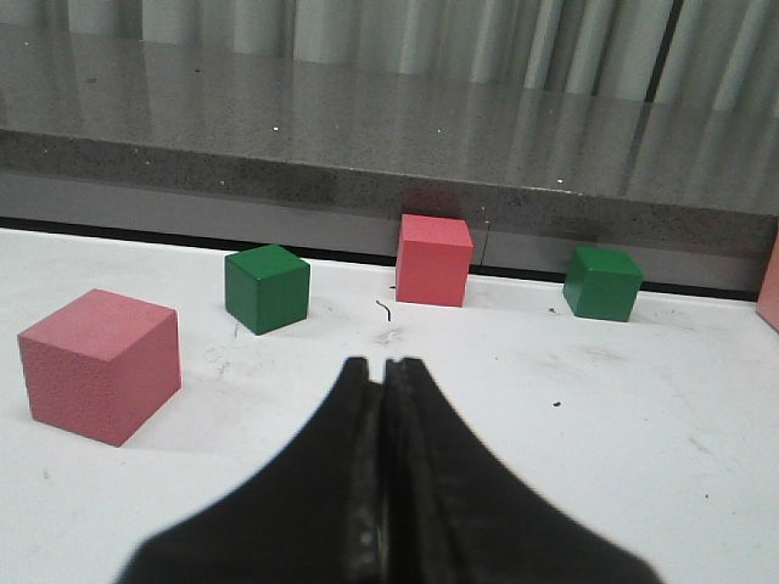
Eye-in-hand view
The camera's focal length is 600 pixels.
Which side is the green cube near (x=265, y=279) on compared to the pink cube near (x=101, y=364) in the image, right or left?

right

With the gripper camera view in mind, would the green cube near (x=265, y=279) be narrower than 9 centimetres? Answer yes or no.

yes

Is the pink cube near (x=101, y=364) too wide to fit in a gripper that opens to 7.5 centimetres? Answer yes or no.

yes

